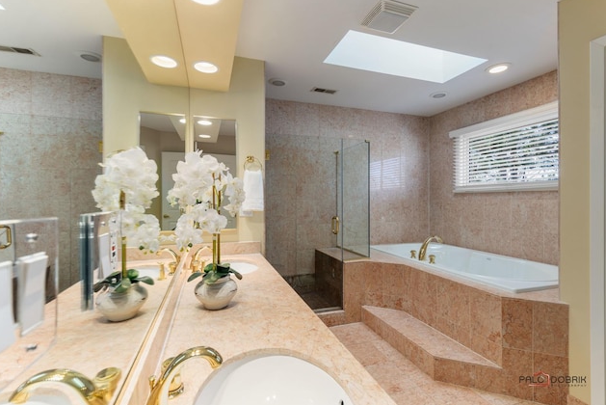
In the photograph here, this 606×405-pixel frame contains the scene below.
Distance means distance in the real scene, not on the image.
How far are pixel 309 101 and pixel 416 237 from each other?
2.50 m

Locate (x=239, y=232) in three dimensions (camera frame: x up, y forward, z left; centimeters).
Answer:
(-26, 227, 55)

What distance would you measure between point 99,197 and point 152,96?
797 millimetres

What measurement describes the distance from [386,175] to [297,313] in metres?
3.14

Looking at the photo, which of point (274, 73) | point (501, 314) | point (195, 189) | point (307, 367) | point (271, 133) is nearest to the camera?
point (307, 367)

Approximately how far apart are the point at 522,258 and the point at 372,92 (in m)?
2.44

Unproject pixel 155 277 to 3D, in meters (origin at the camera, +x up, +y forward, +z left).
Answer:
(-0.28, 1.00, 0.56)

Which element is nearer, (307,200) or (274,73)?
(274,73)

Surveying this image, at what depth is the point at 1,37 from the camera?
1.27 feet

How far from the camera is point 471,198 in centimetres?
336

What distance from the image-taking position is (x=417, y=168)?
156 inches

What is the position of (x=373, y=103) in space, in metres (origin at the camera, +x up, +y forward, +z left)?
(1.31, 3.48, -0.94)

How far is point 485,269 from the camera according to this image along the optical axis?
9.94 feet

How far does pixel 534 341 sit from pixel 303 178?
250cm

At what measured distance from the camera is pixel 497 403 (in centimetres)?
171

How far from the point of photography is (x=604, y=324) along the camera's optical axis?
1.51 m

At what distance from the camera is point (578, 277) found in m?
1.60

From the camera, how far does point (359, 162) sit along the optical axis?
3.27 meters

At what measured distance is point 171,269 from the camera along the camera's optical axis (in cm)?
123

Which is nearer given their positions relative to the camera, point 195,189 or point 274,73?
point 195,189

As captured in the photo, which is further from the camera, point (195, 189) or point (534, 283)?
point (534, 283)

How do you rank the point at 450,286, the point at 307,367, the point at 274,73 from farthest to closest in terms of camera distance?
the point at 274,73 > the point at 450,286 > the point at 307,367

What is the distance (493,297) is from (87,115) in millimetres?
2352
